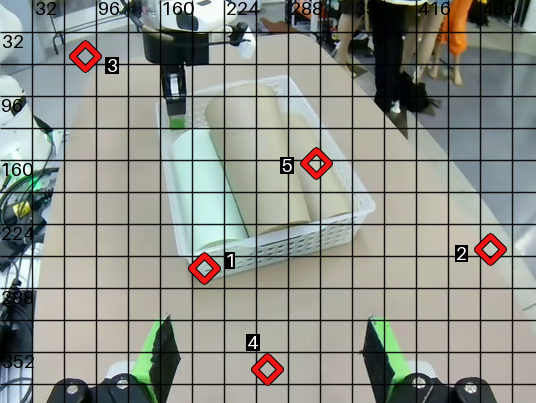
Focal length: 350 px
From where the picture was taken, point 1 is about thirty-six centimetres away.
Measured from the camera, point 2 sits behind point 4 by one hundred ten centimetres.
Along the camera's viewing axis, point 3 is two hundred ninety-one centimetres out.
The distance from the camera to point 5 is forty-one centimetres.
